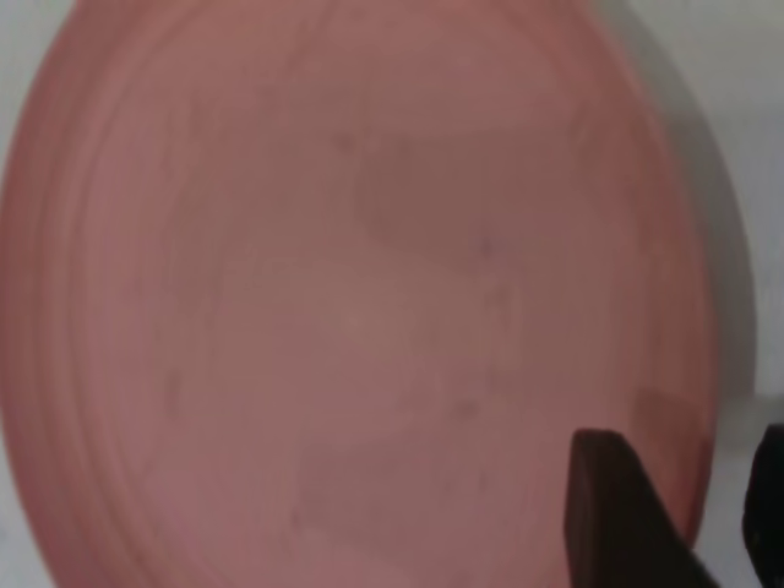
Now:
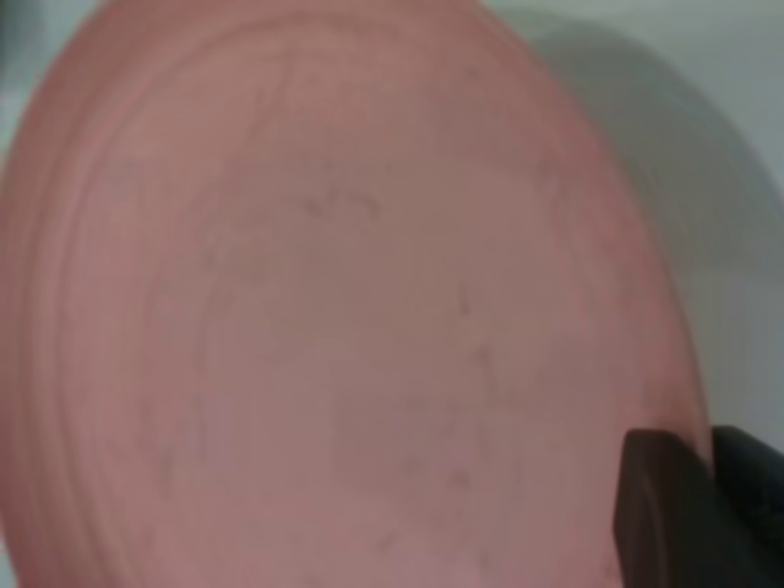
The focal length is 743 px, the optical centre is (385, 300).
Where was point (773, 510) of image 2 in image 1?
on the gripper
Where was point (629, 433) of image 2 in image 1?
on the gripper
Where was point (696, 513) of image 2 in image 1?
on the gripper
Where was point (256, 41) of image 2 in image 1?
out of view
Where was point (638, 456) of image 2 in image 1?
on the gripper
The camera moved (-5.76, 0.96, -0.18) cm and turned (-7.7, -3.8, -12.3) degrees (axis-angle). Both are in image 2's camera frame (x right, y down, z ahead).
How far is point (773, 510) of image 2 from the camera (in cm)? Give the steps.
In image 1: it moves with the camera, so can't triangulate
Estimated depth ≈ 10.5 cm
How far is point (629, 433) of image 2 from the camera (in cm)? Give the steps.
In image 1: it moves with the camera, so can't triangulate
Estimated depth ≈ 12.7 cm
